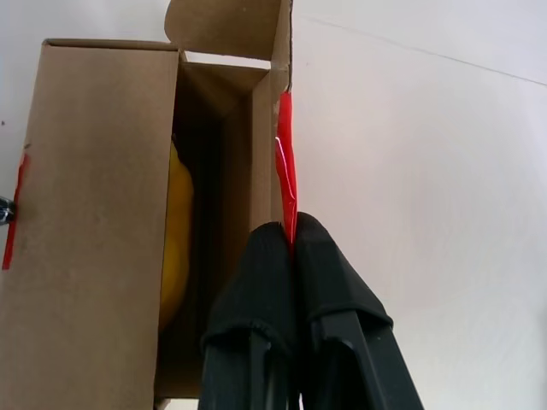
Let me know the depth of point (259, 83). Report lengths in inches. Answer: The depth is 6.6 in.
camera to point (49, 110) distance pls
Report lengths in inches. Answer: I'd say 4.9 in.
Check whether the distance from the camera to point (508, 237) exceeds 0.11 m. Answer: yes
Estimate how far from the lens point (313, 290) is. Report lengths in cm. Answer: Depth: 6.2 cm.
